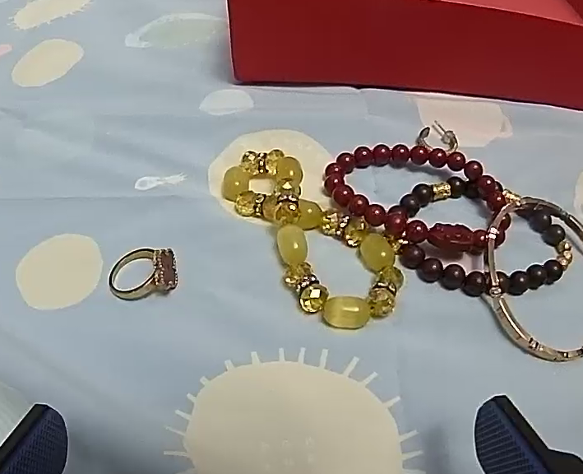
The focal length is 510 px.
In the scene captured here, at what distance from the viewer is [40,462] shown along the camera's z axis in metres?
0.095

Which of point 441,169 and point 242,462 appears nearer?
point 242,462

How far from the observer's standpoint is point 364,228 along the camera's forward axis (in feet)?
0.571

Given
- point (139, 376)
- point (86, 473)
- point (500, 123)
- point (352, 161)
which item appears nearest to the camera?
point (86, 473)

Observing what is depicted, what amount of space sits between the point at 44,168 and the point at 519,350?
199mm

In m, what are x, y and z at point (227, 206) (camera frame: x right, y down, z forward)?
(-0.024, -0.011, 0.185)

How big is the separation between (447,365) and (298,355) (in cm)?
4.6

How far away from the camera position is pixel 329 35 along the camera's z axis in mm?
212

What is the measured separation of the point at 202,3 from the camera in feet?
0.962

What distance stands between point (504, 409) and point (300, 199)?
4.37 inches

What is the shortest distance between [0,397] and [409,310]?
0.134 m

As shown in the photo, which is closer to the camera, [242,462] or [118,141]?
[242,462]

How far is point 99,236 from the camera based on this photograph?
0.582ft

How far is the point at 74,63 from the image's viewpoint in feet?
0.831

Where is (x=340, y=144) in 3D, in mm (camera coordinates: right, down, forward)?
(21, -38, 207)

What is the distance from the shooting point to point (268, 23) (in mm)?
209

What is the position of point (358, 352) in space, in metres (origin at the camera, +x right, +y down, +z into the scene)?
(0.020, 0.035, 0.150)

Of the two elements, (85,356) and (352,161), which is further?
(352,161)

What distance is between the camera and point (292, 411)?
0.451 feet

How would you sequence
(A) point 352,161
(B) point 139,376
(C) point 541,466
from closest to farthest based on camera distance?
(C) point 541,466 < (B) point 139,376 < (A) point 352,161

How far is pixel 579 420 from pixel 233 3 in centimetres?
20.6

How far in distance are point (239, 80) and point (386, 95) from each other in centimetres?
7.0

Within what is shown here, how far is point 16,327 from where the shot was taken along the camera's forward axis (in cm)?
15.3
